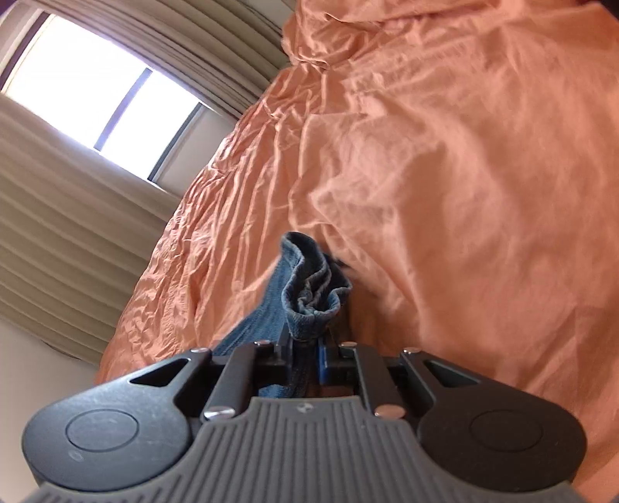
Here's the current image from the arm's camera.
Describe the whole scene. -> A gripper at the bottom of the view pinches a blue cloth above a large, creased orange covering. Behind it, beige curtains hang on either side of a bright window, and the view is tilted.
At what distance from the camera does the orange sheet located at column 445, row 173 appear, in cm? Roughly is fine. Just the number. -> 21
Compute the depth of point column 342, row 151 in camera coordinates. [cm] Roughly is fine. Just the number. -> 35
quick check: point column 164, row 163 or point column 463, row 132 closer to cam? -> point column 463, row 132
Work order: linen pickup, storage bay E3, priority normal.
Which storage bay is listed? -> The storage bay listed is E3.
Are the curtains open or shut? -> Partly open
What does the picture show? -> A black and grey gripper is holding a bunched piece of blue cloth over a wrinkled orange fabric.
